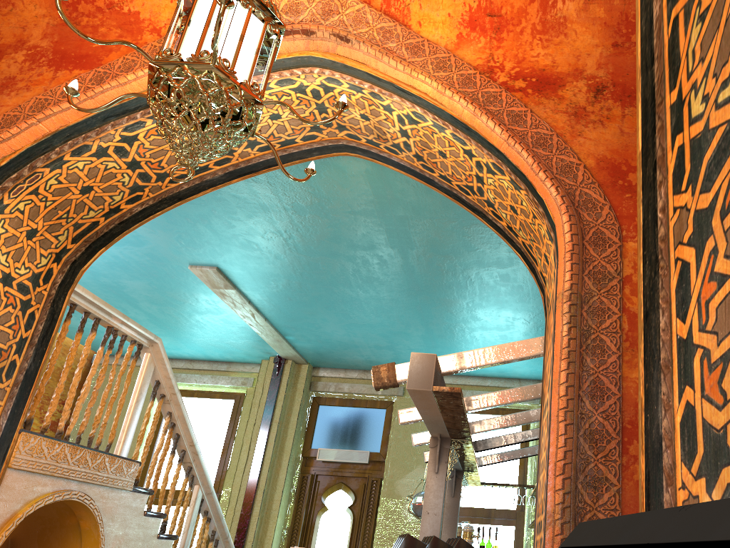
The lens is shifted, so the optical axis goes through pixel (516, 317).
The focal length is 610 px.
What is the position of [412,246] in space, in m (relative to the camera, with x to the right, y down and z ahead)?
(-1.10, -0.78, 6.64)

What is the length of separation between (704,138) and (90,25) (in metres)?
4.77

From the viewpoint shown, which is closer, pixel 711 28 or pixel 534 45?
pixel 711 28

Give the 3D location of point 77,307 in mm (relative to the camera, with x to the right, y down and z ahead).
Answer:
(-3440, -82, 4810)

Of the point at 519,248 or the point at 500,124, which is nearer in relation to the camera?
the point at 500,124

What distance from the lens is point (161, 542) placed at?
6054mm

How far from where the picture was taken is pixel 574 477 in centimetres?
298

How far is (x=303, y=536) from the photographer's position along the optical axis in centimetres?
1039

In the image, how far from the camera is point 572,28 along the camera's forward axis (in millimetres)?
3975

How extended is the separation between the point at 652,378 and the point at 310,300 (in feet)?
25.7

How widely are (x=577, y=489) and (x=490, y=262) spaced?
4.24 metres

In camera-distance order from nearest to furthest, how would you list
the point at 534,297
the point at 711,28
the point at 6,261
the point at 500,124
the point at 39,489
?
the point at 711,28, the point at 500,124, the point at 6,261, the point at 39,489, the point at 534,297

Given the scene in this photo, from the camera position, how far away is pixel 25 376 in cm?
419

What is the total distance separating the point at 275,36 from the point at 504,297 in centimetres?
515

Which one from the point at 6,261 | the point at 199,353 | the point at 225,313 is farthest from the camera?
the point at 199,353

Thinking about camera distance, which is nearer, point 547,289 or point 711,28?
point 711,28

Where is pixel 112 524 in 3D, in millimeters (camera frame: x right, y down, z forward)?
(-3431, 1789, 5266)

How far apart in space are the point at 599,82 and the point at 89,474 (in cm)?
490

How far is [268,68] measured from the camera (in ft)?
9.21

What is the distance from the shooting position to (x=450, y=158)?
4364mm

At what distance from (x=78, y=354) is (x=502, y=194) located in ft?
33.4

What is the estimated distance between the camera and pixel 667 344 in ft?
2.91

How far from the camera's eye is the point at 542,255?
4.18m
